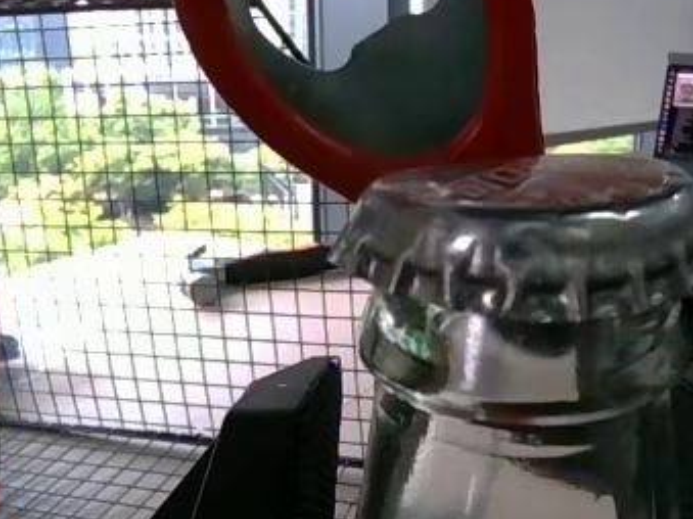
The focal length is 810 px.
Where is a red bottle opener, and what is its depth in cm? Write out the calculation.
Pixel: (442, 86)
Endpoints: (183, 25), (530, 0)
Apparent size = sqrt((530 - 183)^2 + (25 - 0)^2) = 348 px
Physical size: about 3.8 cm
Distance = focal length * physical size / apparent size = 810 * 3.8 / 348 = 8.8 cm
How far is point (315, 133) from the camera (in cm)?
9.3
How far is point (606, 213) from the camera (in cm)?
7.1
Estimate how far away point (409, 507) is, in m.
0.082
